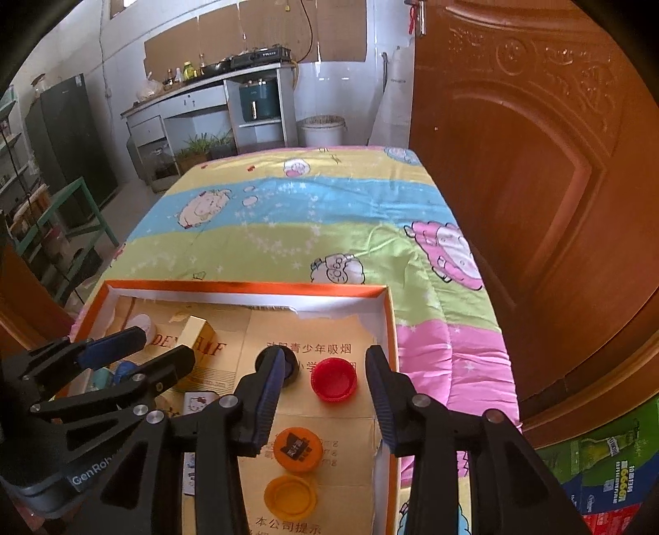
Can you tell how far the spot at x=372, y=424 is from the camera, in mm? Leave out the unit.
146

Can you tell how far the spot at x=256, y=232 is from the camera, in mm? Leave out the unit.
283

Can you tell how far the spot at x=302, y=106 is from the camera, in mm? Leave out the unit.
1518

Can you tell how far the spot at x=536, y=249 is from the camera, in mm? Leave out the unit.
363

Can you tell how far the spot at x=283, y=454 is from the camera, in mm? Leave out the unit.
126

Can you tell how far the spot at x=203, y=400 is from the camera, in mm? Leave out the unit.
147

